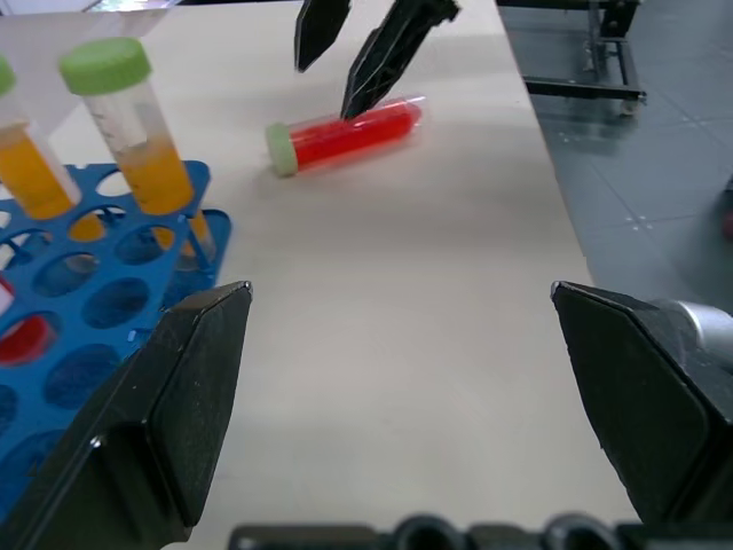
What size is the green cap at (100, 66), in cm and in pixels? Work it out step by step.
Real size ≈ 3.3 cm
Endpoints: (64, 79), (144, 52)
Size in pixels = √((144 - 64)² + (79 - 52)²) = 84 px
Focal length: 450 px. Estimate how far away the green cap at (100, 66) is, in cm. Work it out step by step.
Distance = focal length × real size / size in pixels = 450 × 3.3 / 84 = 17.7 cm
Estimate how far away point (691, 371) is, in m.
0.064
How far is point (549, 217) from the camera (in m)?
0.273
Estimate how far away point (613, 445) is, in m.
0.079
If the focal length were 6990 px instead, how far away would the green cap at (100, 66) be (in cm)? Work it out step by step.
Distance = focal length × real size / size in pixels = 6990 × 3.3 / 84 = 274.6 cm
